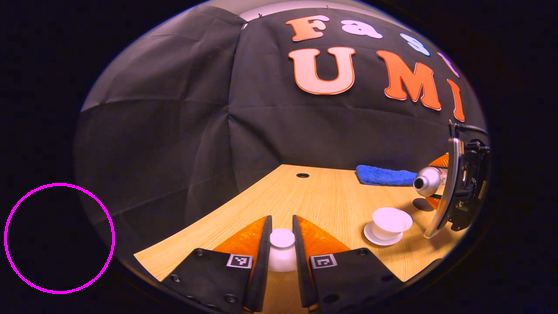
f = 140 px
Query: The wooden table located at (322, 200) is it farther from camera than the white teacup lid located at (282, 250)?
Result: Yes
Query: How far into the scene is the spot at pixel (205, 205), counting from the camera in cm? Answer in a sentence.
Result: The camera sees the spot at pixel (205, 205) at a depth of 52 cm.
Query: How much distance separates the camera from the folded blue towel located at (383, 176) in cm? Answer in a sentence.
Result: The folded blue towel located at (383, 176) lies at roughly 47 cm from the camera.
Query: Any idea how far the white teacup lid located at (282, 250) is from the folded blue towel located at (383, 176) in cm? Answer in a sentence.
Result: As the crow flies, the white teacup lid located at (282, 250) to the folded blue towel located at (383, 176) is 58 cm.
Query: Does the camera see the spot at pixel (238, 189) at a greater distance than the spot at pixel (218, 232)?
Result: Yes
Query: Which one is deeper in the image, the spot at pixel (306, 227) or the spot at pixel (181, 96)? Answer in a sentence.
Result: Of the spot at pixel (181, 96) and the spot at pixel (306, 227), the one with the larger depth is the spot at pixel (181, 96).
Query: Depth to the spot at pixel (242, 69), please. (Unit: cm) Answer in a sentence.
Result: The distance from the camera to the spot at pixel (242, 69) is 58 cm.
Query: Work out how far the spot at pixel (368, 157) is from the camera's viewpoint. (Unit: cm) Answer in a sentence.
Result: The scene depth at the spot at pixel (368, 157) is 57 cm.
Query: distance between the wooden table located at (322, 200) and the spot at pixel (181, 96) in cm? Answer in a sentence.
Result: Measured in 3D, the distance from the wooden table located at (322, 200) to the spot at pixel (181, 96) is 63 cm.
